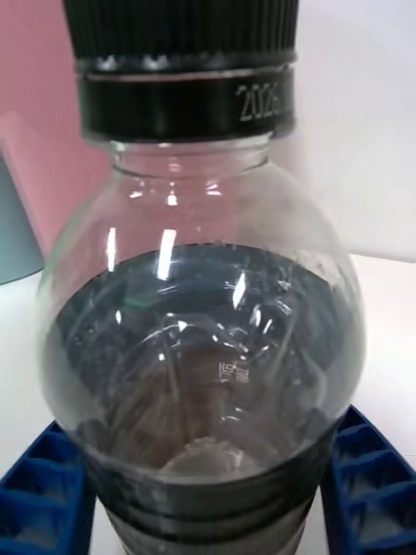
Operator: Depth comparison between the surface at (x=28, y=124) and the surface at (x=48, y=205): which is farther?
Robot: The surface at (x=48, y=205).
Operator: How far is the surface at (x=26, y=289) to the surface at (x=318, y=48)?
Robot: ~29.6 cm.
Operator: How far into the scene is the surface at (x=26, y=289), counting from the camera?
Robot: ~29.2 cm.
